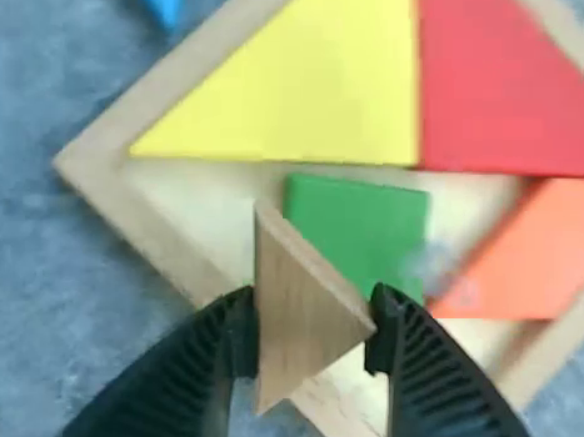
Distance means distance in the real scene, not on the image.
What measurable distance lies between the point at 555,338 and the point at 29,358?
12.8 centimetres

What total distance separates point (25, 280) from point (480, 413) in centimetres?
10.4

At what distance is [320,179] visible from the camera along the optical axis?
0.441 feet

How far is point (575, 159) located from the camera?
14.1 centimetres

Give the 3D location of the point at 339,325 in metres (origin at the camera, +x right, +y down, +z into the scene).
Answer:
(0.009, 0.021, 0.110)

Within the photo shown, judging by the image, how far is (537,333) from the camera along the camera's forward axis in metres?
0.142

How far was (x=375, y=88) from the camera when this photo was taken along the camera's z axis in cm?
13.6

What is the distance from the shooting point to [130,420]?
87 millimetres

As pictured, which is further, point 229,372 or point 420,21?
point 420,21

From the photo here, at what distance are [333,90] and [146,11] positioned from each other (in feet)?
0.164

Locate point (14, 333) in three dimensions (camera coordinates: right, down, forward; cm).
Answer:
(-6.4, 2.7, 13.5)

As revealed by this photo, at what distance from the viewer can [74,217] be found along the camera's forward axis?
0.137 m

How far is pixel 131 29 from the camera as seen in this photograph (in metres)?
0.139

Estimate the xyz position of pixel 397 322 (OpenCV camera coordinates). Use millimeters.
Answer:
(20, 20, 107)

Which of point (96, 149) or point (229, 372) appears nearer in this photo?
point (229, 372)

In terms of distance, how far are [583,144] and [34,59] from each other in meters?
0.137

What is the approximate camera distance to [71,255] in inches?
5.38

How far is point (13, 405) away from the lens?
0.444 ft

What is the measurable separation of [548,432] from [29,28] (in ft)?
0.546

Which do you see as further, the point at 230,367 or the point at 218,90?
the point at 218,90
